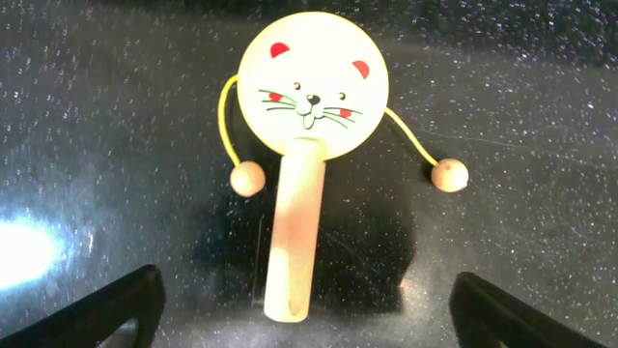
Which way does the drum rattle have to go in the picture to reach the wooden handle? Up or down?
=> down
Does a forward move of 0.03 metres take the gripper's fingertips past the wooden handle? (yes/no)
=> yes
